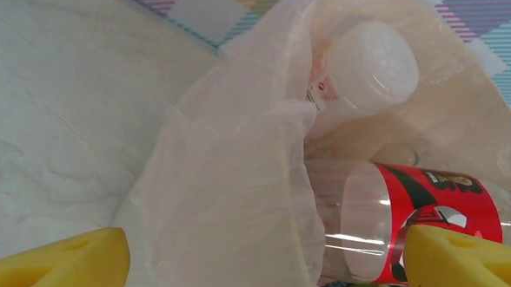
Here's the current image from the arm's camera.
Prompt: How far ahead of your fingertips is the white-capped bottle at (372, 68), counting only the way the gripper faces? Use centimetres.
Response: around 12.6 cm

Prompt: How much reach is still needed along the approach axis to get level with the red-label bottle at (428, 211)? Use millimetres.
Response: around 66 mm

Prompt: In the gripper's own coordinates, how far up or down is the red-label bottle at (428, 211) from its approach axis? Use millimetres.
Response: down by 47 mm

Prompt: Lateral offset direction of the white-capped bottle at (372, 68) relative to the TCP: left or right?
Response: right

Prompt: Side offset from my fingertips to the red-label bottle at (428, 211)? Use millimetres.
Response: right by 84 mm

